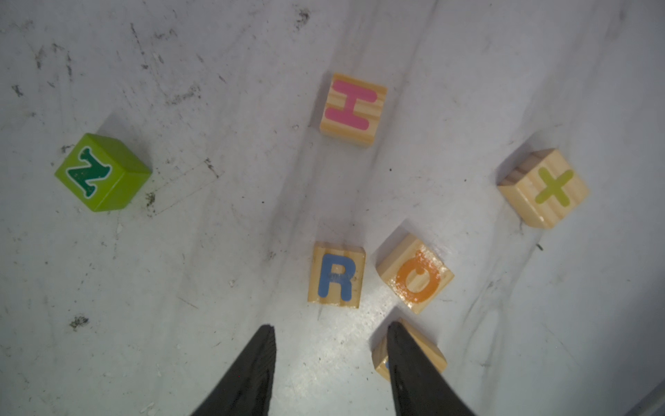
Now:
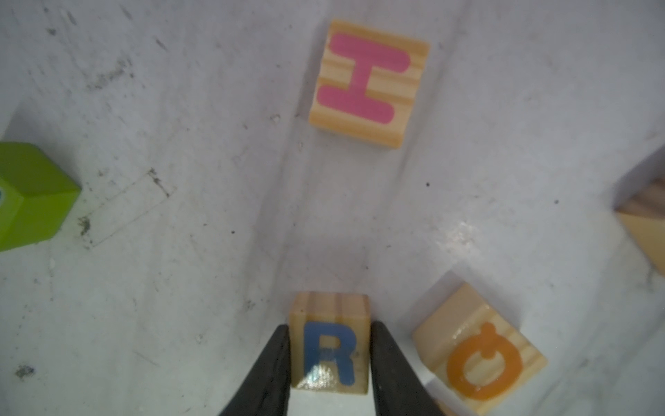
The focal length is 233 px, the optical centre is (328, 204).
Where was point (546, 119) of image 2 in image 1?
[455, 132]
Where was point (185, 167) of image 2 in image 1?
[232, 158]
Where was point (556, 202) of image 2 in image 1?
[465, 180]
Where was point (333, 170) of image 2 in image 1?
[331, 160]
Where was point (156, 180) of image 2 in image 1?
[210, 166]
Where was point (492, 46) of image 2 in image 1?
[423, 90]
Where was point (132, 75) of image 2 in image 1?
[199, 96]
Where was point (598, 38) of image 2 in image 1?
[478, 89]
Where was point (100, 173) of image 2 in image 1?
[168, 161]
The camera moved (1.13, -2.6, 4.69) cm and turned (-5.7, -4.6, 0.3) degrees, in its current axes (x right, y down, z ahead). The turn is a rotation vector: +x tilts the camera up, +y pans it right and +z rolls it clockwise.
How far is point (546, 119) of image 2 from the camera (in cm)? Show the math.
Match in image 1: (455, 132)
Lens distortion: small
With the camera's turn undone = (455, 132) rotated by (5.7, 4.6, -0.3) degrees = (486, 100)
Shift in x = 486 − 546 = -60 px
Pixels from centre = 486 − 328 = 158 px
Depth = (focal length × move right − pixels from centre × move ahead) ÷ shift = (233 × 1.13 − 158 × 4.69) ÷ (-60) = (263.29 − 741.02) ÷ (-60) = -477.73 ÷ (-60) = 8.0 cm
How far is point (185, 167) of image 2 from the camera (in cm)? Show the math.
Match in image 1: (232, 158)
Lens distortion: small
With the camera's turn undone = (232, 158) rotated by (5.7, 4.6, -0.3) degrees = (251, 136)
Shift in x = 251 − 185 = 66 px
Pixels from centre = 251 − 328 = -77 px
Depth = (focal length × move right − pixels from centre × move ahead) ÷ shift = (233 × 1.13 − (-77) × 4.69) ÷ 66 = (263.29 − (-361.13)) ÷ 66 = 624.42 ÷ 66 = 9.5 cm
